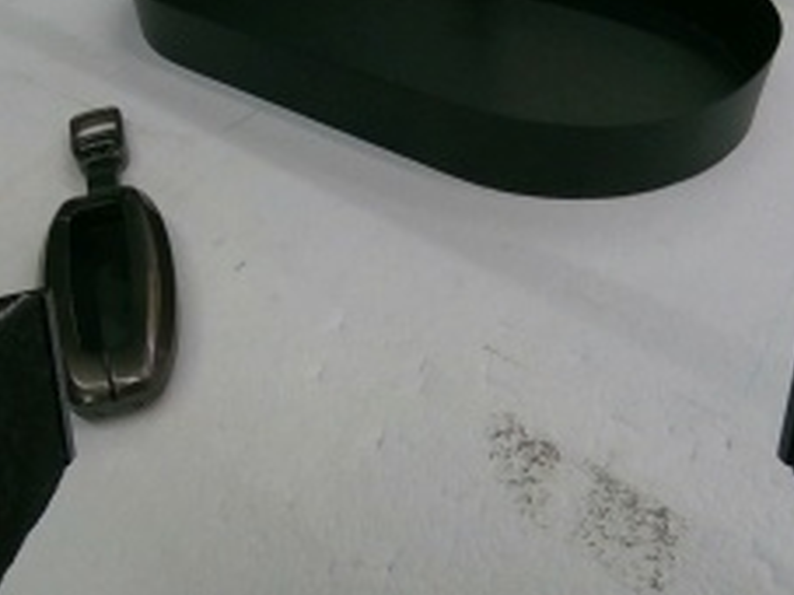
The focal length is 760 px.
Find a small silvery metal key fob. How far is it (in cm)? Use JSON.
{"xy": [110, 257], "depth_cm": 23.6}
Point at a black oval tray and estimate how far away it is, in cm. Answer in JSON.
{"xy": [536, 50], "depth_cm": 32.5}
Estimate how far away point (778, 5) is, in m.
0.34
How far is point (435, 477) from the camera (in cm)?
18.9
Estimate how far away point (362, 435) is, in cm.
19.9
